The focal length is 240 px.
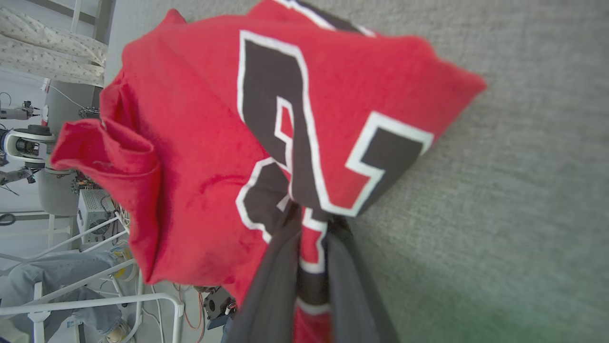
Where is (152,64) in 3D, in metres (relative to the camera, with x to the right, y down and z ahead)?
(-0.085, -0.059, 0.128)

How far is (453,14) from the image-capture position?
2.57 inches

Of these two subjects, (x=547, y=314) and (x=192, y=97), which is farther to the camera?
(x=192, y=97)

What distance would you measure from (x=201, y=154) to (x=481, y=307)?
0.122m

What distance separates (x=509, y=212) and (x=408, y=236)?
0.028 meters

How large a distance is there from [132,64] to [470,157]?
0.611 ft

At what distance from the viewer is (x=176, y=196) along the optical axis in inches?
4.94

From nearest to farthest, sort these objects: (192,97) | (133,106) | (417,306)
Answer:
(417,306), (192,97), (133,106)

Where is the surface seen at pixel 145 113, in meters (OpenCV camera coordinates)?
(-0.094, -0.033, 0.136)

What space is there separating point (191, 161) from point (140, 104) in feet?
0.194

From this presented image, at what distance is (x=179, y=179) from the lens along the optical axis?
12.3 centimetres

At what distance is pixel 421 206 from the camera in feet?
0.244

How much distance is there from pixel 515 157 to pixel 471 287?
0.130 feet

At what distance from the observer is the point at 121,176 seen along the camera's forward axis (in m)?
0.122

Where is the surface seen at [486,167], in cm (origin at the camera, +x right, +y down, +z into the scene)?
(5.0, 0.0, 6.3)

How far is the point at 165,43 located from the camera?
11.9 centimetres

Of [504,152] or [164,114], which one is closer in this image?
[504,152]

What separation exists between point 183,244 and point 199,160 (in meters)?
0.046

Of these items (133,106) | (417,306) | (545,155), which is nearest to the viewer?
(545,155)

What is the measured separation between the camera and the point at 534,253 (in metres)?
0.058

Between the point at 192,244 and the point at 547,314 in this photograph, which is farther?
the point at 192,244

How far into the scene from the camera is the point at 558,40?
2.05 inches

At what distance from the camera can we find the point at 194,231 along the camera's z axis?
11.6 cm
